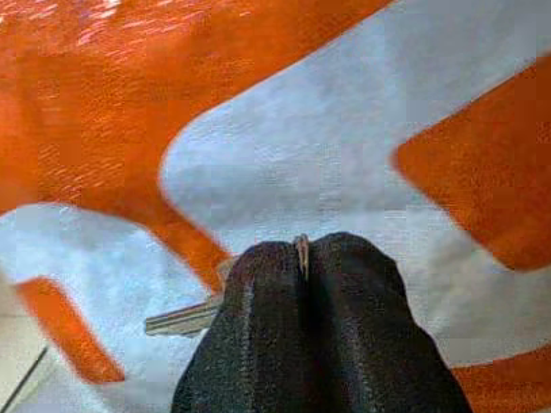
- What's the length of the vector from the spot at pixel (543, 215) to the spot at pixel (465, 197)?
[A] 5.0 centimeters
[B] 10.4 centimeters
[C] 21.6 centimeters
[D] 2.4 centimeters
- D
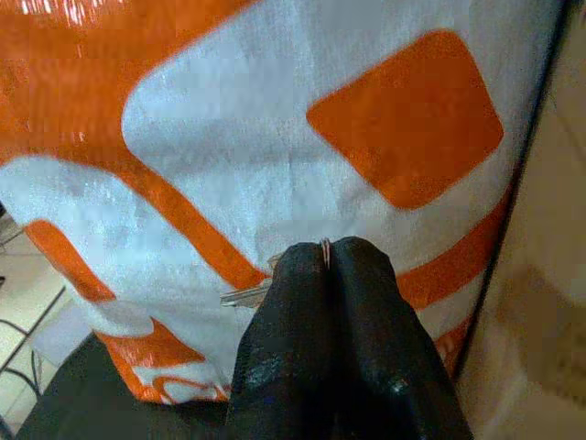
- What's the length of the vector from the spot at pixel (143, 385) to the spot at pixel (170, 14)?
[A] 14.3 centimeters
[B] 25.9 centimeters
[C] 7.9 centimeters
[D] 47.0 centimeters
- B
